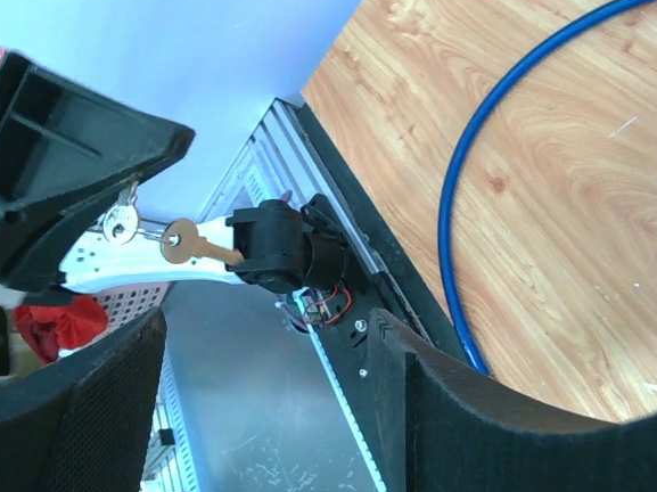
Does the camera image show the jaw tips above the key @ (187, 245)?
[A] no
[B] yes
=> [A] no
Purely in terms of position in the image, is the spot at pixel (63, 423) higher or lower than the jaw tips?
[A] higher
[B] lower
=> [B] lower
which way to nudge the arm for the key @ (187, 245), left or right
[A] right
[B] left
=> [B] left
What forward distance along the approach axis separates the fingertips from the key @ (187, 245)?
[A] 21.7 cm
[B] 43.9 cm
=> [A] 21.7 cm
